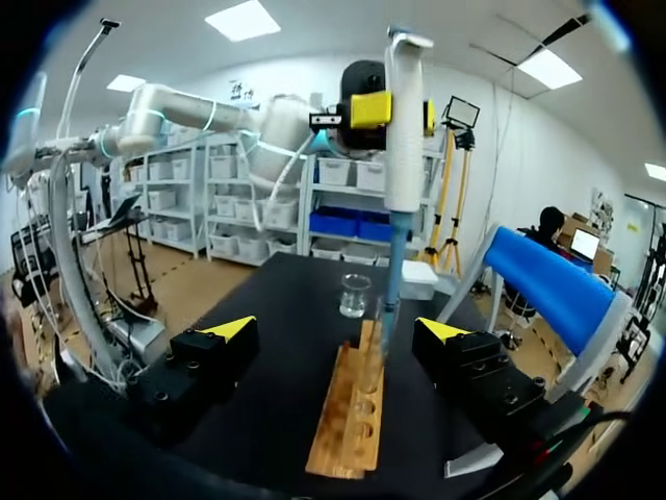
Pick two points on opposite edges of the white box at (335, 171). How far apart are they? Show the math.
Real size: about 25.3 cm
Edge pixels: (319, 171), (349, 171)
Size in pixels = 349 - 319 = 30 px
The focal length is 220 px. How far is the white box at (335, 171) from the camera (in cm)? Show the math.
Depth = focal length * real size / size in pixels = 220 * 25.3 / 30 = 185.5 cm
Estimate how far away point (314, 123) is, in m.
0.199
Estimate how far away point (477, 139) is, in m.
1.929
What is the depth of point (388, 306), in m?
0.177
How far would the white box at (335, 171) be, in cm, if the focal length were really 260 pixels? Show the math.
Depth = focal length * real size / size in pixels = 260 * 25.3 / 30 = 219.3 cm
